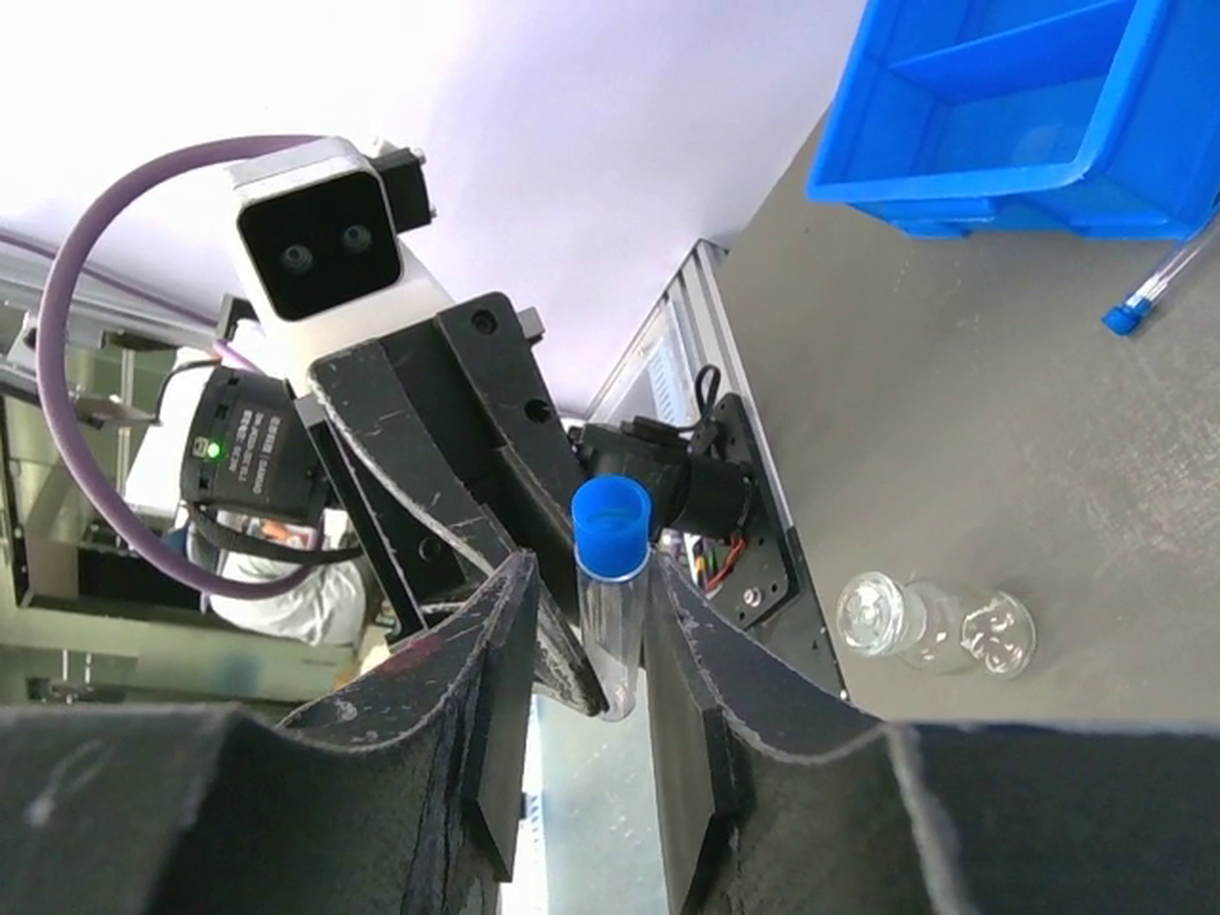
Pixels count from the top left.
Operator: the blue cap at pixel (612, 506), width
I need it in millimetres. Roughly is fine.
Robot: 12
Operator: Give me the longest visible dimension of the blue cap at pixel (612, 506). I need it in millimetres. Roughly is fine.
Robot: 17
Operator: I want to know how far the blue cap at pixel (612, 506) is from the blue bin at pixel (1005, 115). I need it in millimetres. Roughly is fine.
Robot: 447
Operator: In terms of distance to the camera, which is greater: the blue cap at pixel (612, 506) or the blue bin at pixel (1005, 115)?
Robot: blue bin
